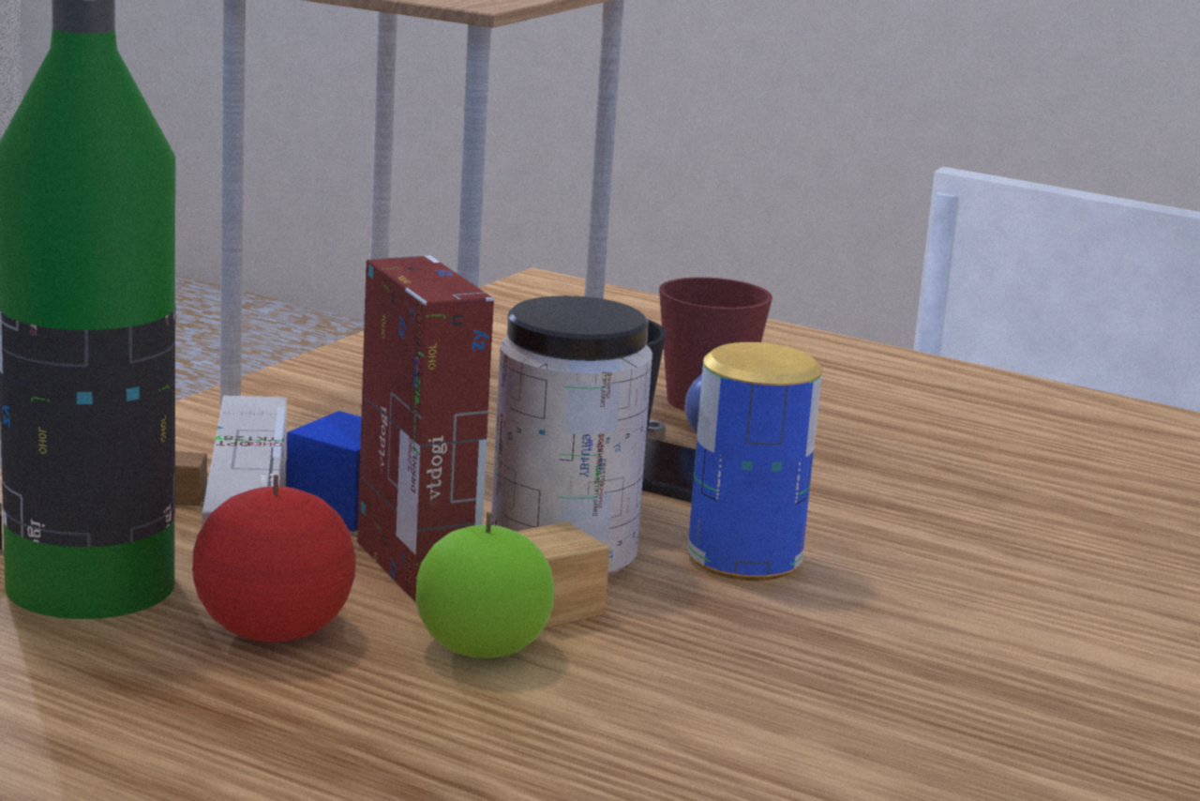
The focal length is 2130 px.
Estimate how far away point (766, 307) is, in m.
1.45
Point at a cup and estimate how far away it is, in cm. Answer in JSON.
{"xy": [706, 324], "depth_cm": 143.1}
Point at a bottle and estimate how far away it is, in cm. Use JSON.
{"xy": [87, 333], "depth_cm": 104.2}
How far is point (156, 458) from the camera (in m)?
1.09
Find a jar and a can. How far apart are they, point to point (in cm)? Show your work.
Jar: at (573, 419), depth ≈ 114.0 cm
Can: at (754, 460), depth ≈ 116.7 cm
Difference across the image ≈ 10.1 cm
Depth difference = 116.7 − 114.0 = 2.7 cm
Straight-line distance = √(difference across the image² + depth difference²) = √(10.1² + 2.7²) = 10.5 cm
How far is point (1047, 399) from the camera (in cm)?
154.6
